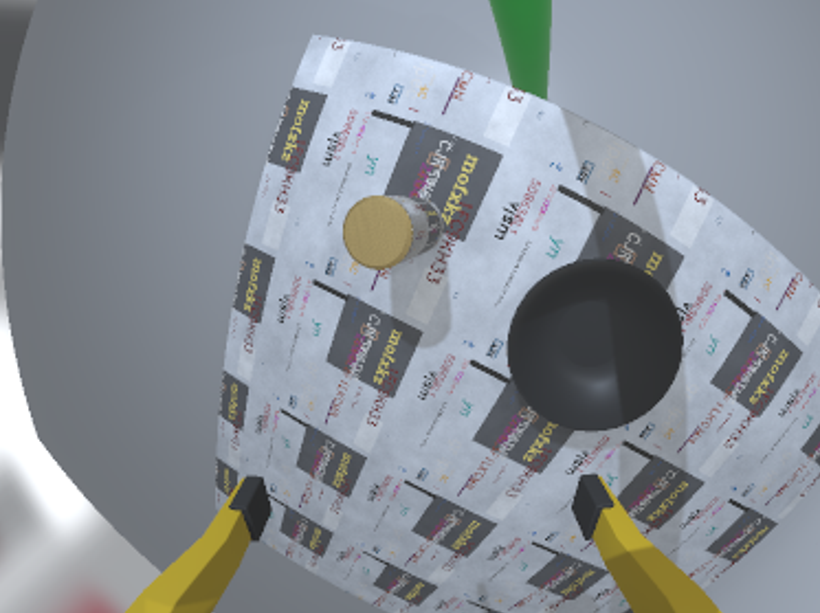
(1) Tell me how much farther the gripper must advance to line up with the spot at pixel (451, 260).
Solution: roughly 35.1 centimetres
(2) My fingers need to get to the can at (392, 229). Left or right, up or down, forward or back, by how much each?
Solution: 2.4 centimetres left, 6.9 centimetres up, 24.1 centimetres forward
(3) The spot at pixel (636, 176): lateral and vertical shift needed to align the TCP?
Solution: 22.8 centimetres right, 13.8 centimetres up
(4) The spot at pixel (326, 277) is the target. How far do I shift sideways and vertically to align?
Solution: 12.1 centimetres left, 0.3 centimetres up
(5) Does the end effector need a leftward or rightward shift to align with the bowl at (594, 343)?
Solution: right
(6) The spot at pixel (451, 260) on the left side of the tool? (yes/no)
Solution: no
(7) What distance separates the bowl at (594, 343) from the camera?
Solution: roughly 41.3 centimetres
